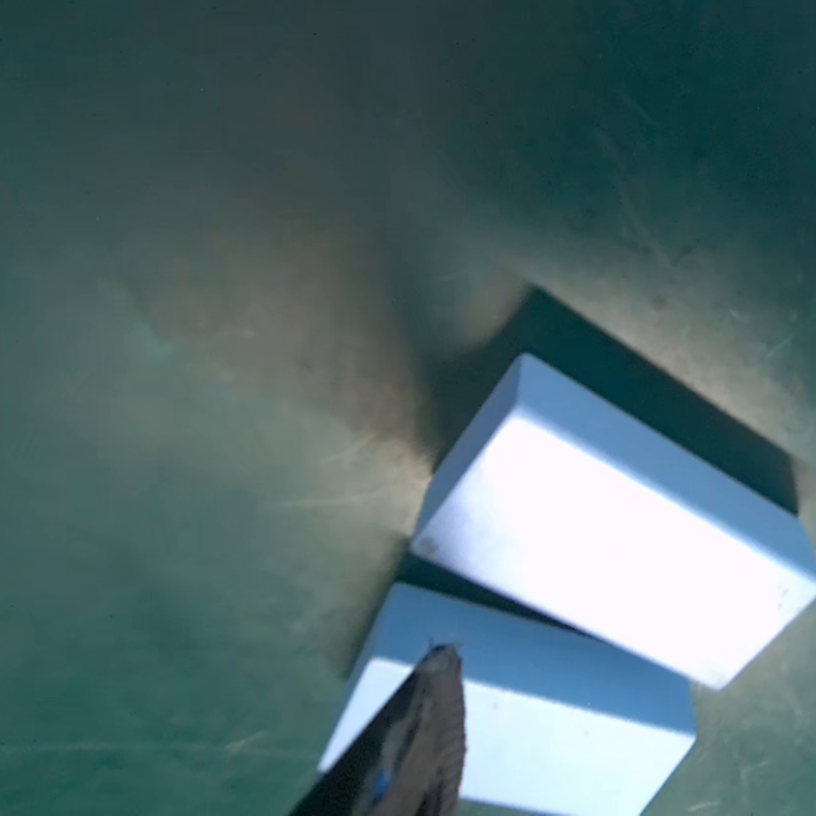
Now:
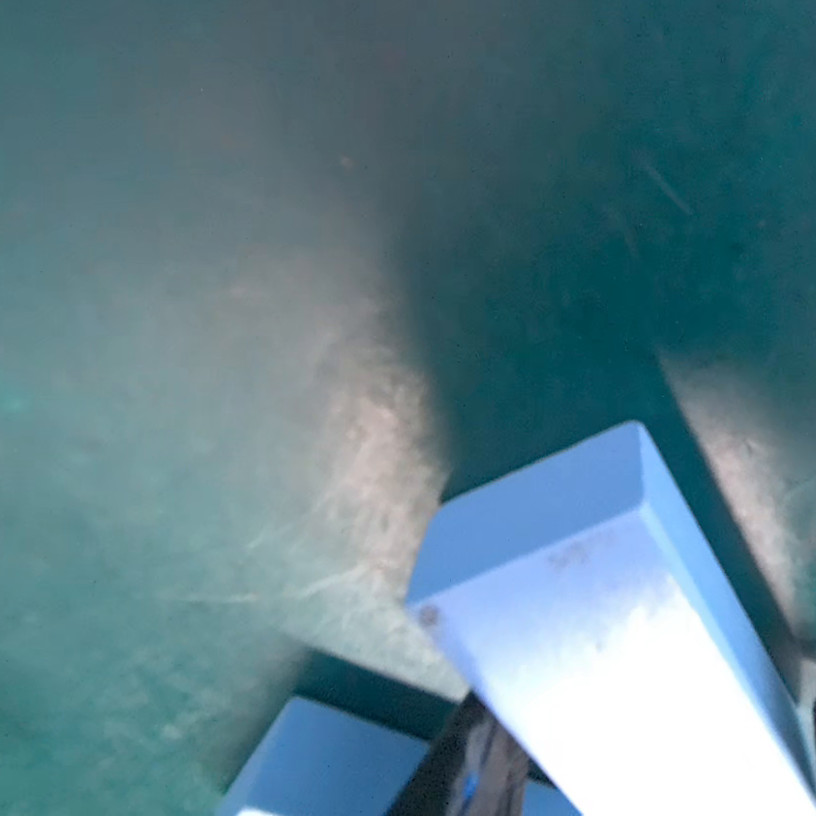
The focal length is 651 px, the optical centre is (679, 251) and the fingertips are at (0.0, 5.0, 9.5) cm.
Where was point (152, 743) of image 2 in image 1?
[285, 640]
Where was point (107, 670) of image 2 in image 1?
[245, 577]
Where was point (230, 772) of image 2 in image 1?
[349, 660]
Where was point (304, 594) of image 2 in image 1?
[397, 490]
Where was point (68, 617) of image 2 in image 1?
[211, 533]
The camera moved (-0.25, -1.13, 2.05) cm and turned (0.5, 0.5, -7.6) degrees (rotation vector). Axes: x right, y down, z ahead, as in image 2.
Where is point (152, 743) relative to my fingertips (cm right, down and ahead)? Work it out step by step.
Same point in image 1: (285, 640)
Lens distortion: small
Corrected for the turn = (285, 640) rotated by (-0.5, -0.5, 7.6) degrees = (226, 593)
Parallax in y = 593 − 743 = -150 px
Pixels from centre = 593 − 251 = 342 px
Depth = (focal length × move down − pixels from centre × move ahead) / parallax = (651 × (-1.13) − 342 × 2.05) / (-150) = (-735.63 − 701.1) / (-150) = -1436.73 / (-150) = 9.6 cm
Right of the camera ≈ -7.8 cm
Down from the camera ≈ 6.8 cm
From the fingertips = (right, down, depth) − fingertips = (-7.8, 6.8, 9.6) − (0.0, 5.0, 9.5) = (-7.8, 1.8, 0.1) cm
Between the fingers? no
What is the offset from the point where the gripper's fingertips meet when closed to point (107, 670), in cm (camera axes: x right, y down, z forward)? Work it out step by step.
Same point in image 1: (245, 577)
Lens distortion: small
Corrected for the turn = (245, 577) rotated by (-0.5, -0.5, 7.6) degrees = (195, 525)
Parallax in y = 525 − 670 = -145 px
Pixels from centre = 525 − 251 = 274 px
Depth = (focal length × move down − pixels from centre × move ahead) / parallax = (651 × (-1.13) − 274 × 2.05) / (-145) = (-735.63 − 561.7) / (-145) = -1297.33 / (-145) = 8.9 cm
Right of the camera ≈ -7.8 cm
Down from the camera ≈ 5.4 cm
From the fingertips = (right, down, depth) − fingertips = (-7.8, 5.4, 8.9) − (0.0, 5.0, 9.5) = (-7.8, 0.4, -0.6) cm
Between the fingers? no
